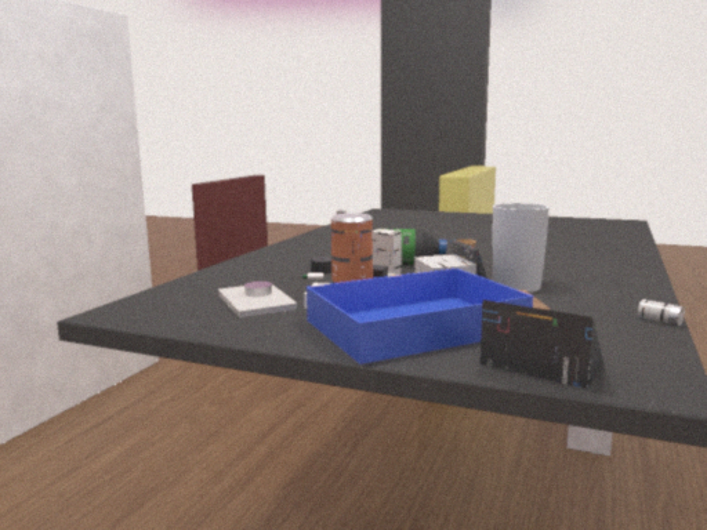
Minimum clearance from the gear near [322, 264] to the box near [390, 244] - 7 cm
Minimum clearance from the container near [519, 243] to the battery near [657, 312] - 17 cm
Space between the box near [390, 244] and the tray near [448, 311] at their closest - 15 cm
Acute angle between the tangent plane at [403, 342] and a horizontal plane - 90°
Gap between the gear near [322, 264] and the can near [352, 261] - 8 cm
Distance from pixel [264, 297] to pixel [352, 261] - 15 cm
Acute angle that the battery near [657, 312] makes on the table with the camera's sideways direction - 47°
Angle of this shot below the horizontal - 13°
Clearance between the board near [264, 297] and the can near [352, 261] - 9 cm
